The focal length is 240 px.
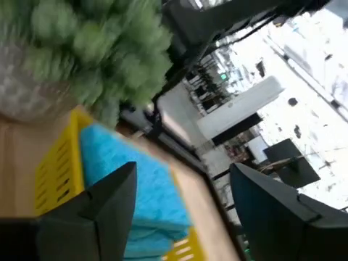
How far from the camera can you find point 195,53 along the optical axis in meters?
0.303

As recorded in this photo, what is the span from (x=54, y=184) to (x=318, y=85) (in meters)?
4.559

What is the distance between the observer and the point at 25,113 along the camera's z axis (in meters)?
0.163

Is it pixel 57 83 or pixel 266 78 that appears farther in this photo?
pixel 266 78

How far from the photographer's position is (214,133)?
180.60 inches

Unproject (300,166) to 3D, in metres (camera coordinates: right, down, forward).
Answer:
(1.503, 0.428, 2.875)

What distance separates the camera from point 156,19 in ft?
0.516

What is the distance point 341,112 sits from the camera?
3.680 m

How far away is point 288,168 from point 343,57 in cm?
193.3

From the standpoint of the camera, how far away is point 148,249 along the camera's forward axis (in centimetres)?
16.7

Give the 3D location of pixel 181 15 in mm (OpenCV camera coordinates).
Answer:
(9, -136, 279)

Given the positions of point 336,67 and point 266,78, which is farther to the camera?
point 266,78

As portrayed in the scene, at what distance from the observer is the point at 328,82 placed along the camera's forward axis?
3807mm

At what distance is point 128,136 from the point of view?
35.3 cm

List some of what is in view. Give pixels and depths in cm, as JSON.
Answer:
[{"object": "potted plant", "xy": [75, 50], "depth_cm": 12.6}]

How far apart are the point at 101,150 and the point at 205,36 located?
0.709 feet

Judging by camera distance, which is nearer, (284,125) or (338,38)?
(338,38)

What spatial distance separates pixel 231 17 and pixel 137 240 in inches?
11.07
